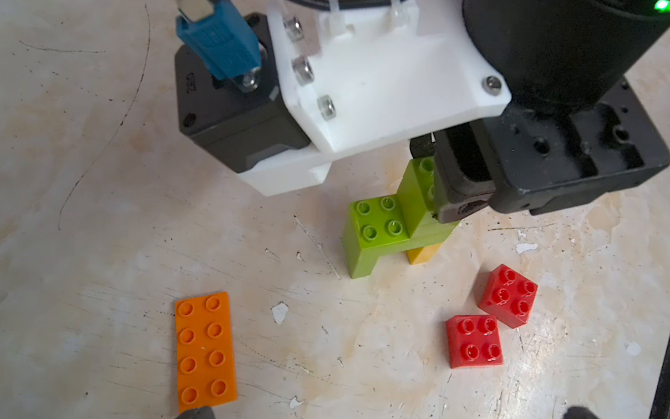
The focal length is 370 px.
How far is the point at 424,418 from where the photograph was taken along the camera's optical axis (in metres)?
0.239

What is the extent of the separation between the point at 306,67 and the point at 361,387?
20.6cm

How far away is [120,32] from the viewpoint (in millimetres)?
358

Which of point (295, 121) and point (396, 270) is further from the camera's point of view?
point (396, 270)

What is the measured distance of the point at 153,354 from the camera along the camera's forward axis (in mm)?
248

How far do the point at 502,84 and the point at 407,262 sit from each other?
19.2 cm

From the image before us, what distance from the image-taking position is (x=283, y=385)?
0.243 m

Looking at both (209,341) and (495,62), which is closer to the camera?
(495,62)

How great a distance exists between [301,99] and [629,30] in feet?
0.278

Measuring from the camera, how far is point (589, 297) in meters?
0.280

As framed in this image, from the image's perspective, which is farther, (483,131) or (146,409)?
(146,409)

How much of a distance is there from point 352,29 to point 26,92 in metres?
0.327

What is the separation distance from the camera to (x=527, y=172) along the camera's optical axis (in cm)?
10.3

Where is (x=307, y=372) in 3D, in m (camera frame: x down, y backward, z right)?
(0.101, -0.247, -0.017)

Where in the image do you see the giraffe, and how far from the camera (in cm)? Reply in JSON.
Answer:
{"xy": [374, 227], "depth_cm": 23.0}

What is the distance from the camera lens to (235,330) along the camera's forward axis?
0.257m

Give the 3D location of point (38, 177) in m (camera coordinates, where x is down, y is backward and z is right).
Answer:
(-0.021, -0.294, -0.208)

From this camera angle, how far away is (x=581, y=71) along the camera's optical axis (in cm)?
9.8

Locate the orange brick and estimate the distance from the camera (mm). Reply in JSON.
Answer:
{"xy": [205, 350], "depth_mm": 241}
